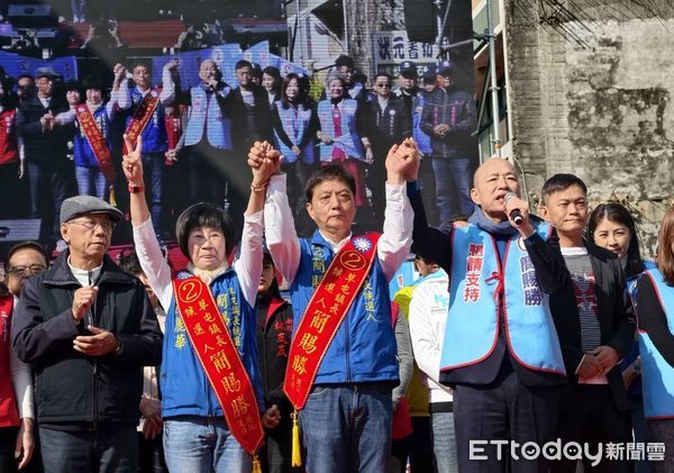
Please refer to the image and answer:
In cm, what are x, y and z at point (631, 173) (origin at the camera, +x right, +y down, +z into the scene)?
(352, -75, 1191)

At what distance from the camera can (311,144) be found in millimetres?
10641

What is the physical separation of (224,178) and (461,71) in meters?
2.81

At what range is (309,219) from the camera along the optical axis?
10.5 meters

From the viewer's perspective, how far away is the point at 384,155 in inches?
423

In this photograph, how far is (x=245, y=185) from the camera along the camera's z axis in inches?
418

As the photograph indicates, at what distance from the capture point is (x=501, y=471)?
4035mm

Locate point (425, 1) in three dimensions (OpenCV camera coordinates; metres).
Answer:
(0.97, -2.59, 11.00)

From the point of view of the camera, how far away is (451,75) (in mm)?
10797

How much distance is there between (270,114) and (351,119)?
0.87m

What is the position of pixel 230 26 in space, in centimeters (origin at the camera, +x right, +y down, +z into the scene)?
(-115, -228, 1084)

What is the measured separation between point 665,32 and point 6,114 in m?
7.69

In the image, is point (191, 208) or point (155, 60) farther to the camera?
point (155, 60)

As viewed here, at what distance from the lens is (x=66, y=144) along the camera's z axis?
10.5 m

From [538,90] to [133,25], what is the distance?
4838 mm

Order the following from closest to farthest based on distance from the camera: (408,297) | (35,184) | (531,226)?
(531,226) → (408,297) → (35,184)

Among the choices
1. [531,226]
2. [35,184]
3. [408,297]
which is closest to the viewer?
[531,226]

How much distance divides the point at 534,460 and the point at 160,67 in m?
7.75

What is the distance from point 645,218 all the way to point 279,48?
15.9 feet

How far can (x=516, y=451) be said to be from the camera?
3.99m

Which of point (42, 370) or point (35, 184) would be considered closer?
point (42, 370)

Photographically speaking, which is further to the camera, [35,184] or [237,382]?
[35,184]

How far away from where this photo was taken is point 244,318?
4.34 meters
